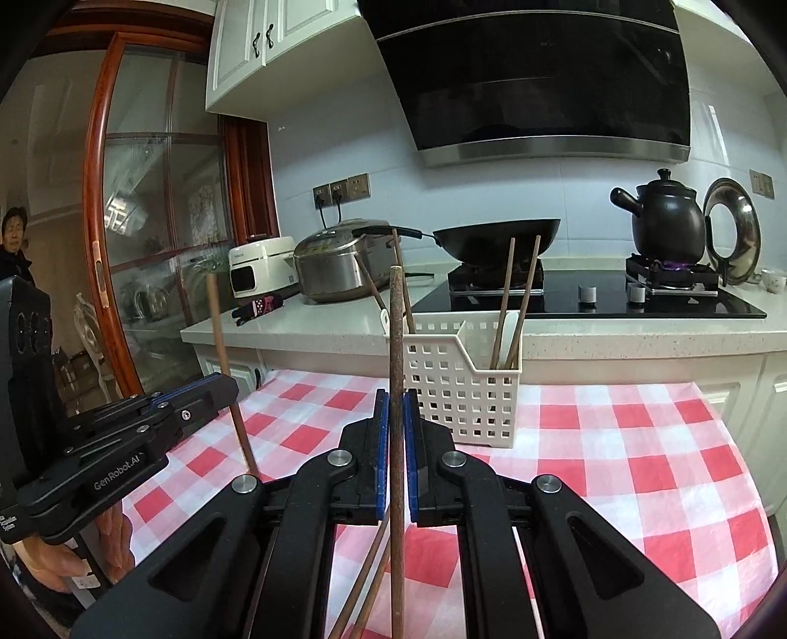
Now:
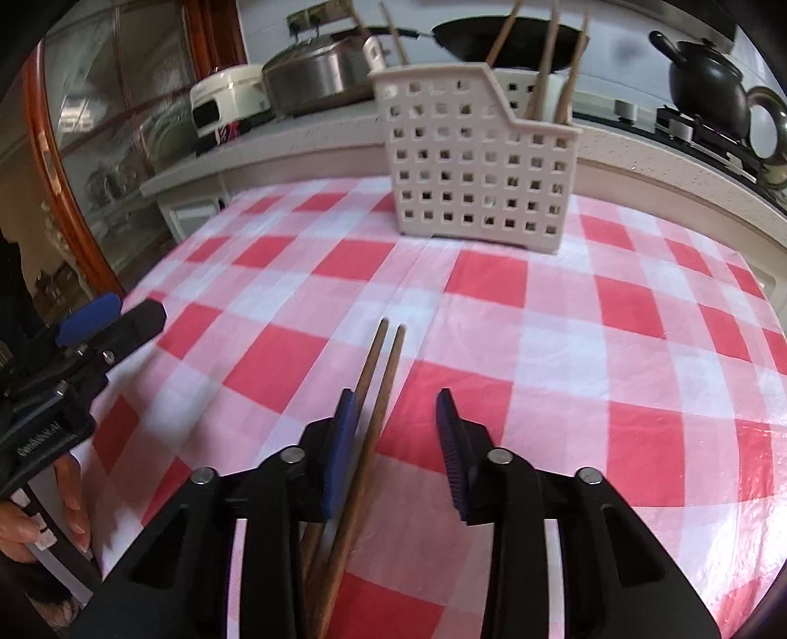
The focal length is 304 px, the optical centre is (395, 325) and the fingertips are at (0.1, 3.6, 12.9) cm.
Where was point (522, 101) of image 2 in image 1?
[488, 339]
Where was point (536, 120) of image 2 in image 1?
[492, 366]
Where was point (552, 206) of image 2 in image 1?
[505, 419]
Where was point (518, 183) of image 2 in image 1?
[481, 408]
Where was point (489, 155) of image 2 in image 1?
[460, 392]
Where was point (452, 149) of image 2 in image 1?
[437, 389]
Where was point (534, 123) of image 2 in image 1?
[489, 371]
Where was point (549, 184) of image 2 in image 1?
[501, 406]
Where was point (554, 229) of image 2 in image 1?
[508, 433]
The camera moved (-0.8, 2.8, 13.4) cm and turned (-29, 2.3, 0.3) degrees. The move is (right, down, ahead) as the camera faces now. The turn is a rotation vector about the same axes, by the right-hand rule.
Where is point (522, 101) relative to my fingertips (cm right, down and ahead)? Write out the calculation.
Match in image 1: (488, 339)
Lens distortion: too large to triangulate
Depth ≈ 19.3 cm
Right of the camera ≈ 11.0 cm
Down from the camera ≈ -19.3 cm
From the fingertips = (right, down, depth) - fingertips = (11.0, -19.3, 19.3) - (0.1, 3.6, 12.9) = (10.9, -22.9, 6.4) cm
Is that point where the fingertips would close? no
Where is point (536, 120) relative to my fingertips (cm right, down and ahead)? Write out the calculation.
Match in image 1: (492, 366)
Lens distortion: too large to triangulate
Depth ≈ 18.3 cm
Right of the camera ≈ 11.3 cm
Down from the camera ≈ -16.4 cm
From the fingertips = (right, down, depth) - fingertips = (11.3, -16.4, 18.3) - (0.1, 3.6, 12.9) = (11.2, -20.0, 5.4) cm
Is that point where the fingertips would close? no
